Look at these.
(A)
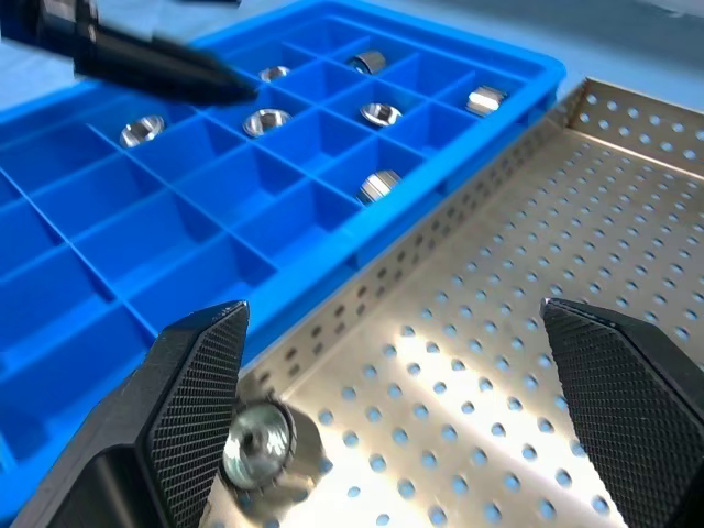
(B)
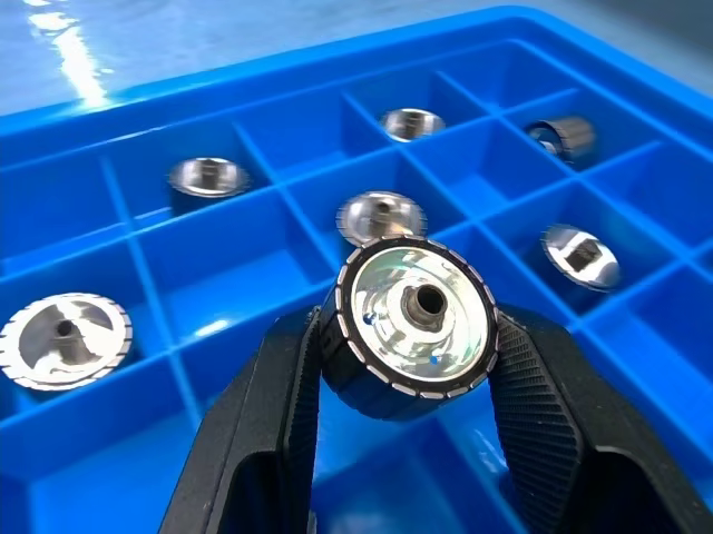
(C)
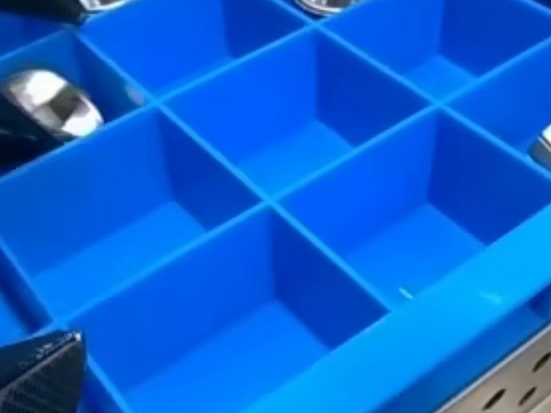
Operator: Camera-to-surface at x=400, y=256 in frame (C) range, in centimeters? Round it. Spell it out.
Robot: Twenty-three centimetres.
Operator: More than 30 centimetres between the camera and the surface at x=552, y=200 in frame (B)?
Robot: No.
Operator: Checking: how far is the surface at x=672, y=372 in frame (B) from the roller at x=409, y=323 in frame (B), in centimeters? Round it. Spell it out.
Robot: Thirteen centimetres.
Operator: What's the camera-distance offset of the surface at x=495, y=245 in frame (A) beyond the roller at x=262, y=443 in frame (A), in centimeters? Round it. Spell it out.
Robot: Eleven centimetres.
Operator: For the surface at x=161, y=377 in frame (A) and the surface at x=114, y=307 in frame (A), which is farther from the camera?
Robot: The surface at x=114, y=307 in frame (A).
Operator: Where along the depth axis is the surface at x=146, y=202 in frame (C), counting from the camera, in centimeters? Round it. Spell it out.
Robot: Twenty-four centimetres.
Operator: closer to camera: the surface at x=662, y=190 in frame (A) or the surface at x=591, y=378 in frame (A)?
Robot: The surface at x=591, y=378 in frame (A).
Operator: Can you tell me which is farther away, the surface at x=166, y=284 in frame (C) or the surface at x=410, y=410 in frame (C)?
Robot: The surface at x=166, y=284 in frame (C).
